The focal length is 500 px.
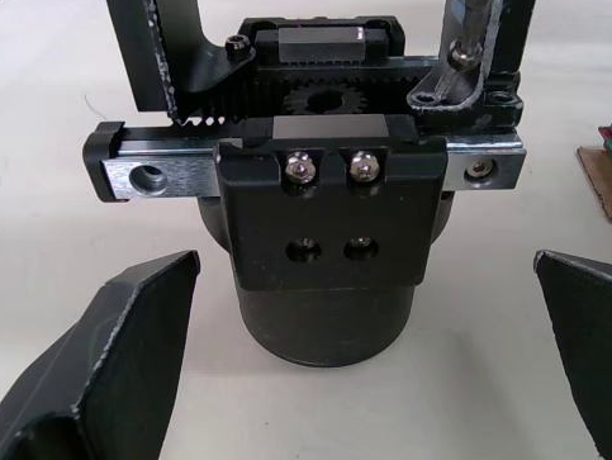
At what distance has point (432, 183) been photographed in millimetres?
71

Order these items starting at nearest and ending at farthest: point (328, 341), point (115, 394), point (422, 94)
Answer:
point (115, 394), point (422, 94), point (328, 341)

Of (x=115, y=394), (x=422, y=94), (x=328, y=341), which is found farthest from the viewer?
(x=328, y=341)

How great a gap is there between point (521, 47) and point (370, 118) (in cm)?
2.7

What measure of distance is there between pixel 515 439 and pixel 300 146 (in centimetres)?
8.2

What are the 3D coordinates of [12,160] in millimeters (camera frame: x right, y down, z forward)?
(-110, -26, 189)

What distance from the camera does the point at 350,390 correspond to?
115mm

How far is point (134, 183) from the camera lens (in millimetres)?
87

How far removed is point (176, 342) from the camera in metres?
0.090

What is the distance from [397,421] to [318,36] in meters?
0.085

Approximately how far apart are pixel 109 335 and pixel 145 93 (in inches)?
1.61

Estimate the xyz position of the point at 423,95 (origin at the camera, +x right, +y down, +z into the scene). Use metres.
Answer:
(0.020, -0.023, 0.085)

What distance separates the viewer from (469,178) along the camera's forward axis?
8.3 cm

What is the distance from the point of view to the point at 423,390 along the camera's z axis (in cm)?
11.4

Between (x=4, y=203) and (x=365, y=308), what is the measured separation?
133 mm

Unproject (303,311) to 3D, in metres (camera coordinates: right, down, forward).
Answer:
(-0.001, 0.018, 0.107)

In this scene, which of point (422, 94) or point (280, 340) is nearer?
point (422, 94)

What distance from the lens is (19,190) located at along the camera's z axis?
17.5 centimetres

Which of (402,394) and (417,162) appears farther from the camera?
(402,394)

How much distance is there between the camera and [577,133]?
192mm

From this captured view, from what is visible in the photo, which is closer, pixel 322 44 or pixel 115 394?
pixel 115 394

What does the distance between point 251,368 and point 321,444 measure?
2.6 centimetres

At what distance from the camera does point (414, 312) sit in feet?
0.430
